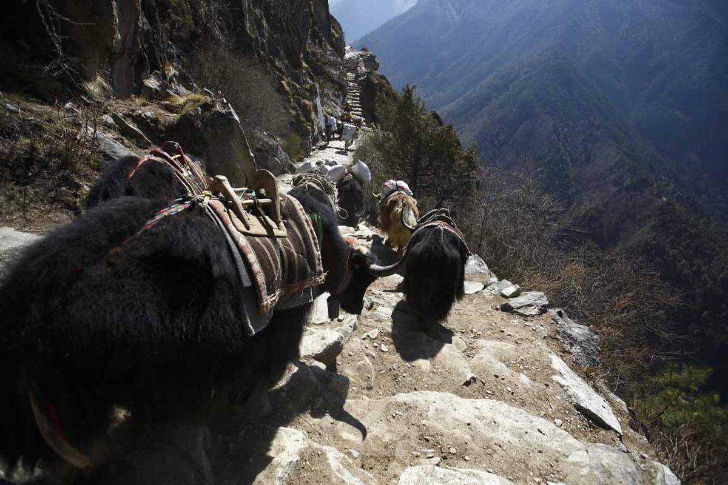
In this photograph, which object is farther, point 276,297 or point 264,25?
point 264,25

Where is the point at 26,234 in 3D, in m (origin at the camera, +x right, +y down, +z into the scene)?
(-2.54, -0.06, 2.60)

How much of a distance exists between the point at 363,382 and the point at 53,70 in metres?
5.65

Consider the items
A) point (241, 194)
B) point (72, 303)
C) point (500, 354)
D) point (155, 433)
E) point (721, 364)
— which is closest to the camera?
point (72, 303)

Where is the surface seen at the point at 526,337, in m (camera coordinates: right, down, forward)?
(2.14, 1.26, 4.54)

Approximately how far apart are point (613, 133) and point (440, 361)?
95.4m

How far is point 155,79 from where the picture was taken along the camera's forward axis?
669cm

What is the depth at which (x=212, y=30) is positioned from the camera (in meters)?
10.3

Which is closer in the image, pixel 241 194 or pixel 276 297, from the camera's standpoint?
pixel 276 297

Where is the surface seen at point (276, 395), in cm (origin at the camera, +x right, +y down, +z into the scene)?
(-62, 108, 243)

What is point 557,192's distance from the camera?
52.8 metres

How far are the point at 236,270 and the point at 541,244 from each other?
1013 centimetres

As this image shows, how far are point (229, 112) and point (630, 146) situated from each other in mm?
90846

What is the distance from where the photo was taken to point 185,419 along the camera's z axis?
176 cm

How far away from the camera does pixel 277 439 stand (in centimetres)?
205

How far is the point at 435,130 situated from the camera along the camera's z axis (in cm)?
1176

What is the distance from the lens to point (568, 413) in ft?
10.4

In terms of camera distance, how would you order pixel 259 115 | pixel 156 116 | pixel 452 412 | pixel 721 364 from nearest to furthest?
pixel 452 412 → pixel 156 116 → pixel 259 115 → pixel 721 364

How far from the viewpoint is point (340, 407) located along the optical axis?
262cm

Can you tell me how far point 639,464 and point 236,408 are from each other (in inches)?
121

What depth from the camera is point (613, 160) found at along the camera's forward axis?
6419cm

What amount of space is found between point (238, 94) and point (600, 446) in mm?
11093

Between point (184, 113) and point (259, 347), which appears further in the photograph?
point (184, 113)
